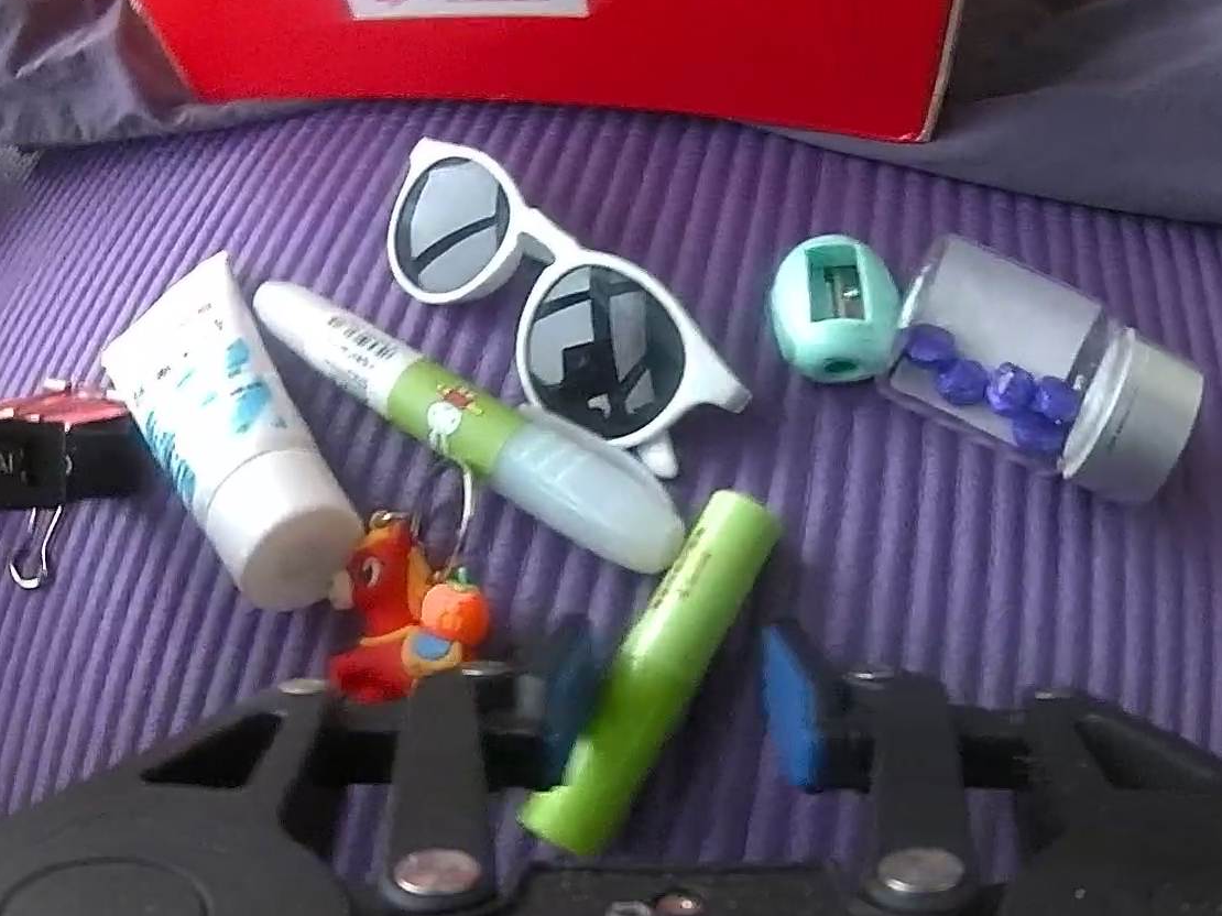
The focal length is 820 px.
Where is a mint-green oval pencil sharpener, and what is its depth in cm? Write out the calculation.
Location: (828, 314)
Opposite edges: (768, 309), (901, 309)
Size in pixels = 901 − 768 = 133 px
Real size ≈ 3.2 cm
Depth = focal length × real size / size in pixels = 820 × 3.2 / 133 = 19.7 cm
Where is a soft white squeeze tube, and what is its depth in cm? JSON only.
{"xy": [222, 418], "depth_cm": 17.6}
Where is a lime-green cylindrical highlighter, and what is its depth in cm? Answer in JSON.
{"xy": [661, 672], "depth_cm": 15.2}
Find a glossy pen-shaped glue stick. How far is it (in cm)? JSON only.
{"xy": [470, 424], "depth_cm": 18.1}
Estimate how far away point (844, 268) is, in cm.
19.6
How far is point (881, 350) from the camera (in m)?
0.19
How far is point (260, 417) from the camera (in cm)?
17.9
